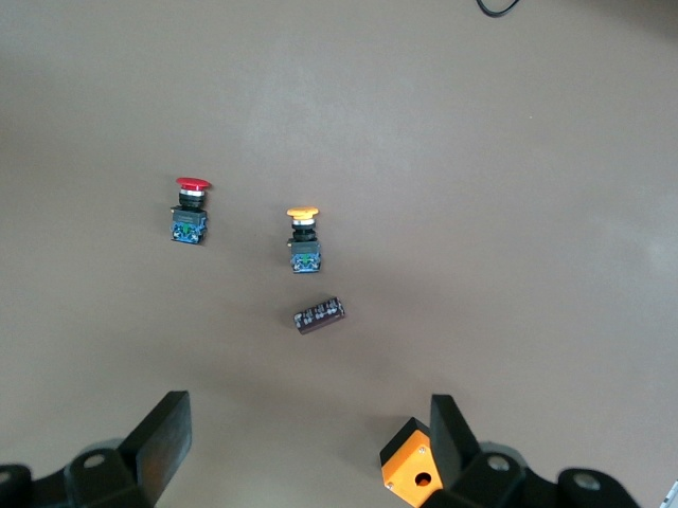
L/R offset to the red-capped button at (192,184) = 16 centimetres to the left
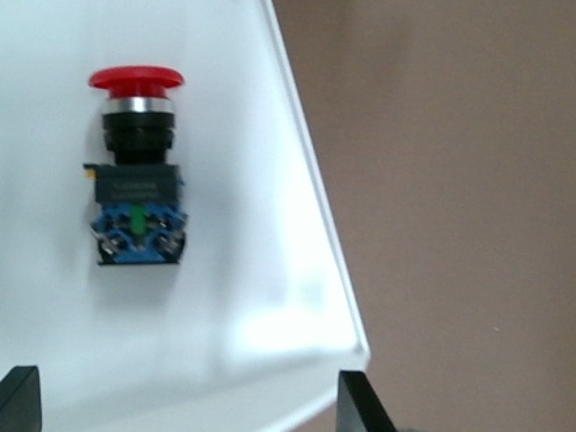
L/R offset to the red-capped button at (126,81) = 3 centimetres to the left
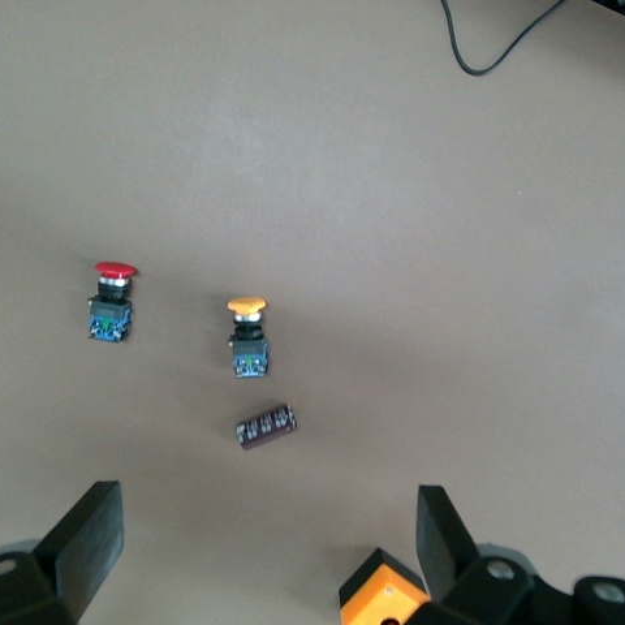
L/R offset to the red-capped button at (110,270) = 18 centimetres to the left
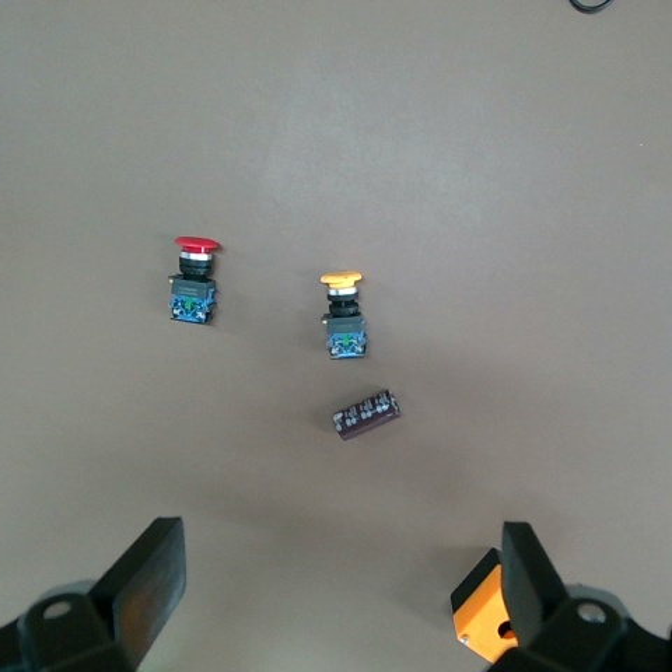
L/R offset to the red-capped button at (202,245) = 15 centimetres to the left
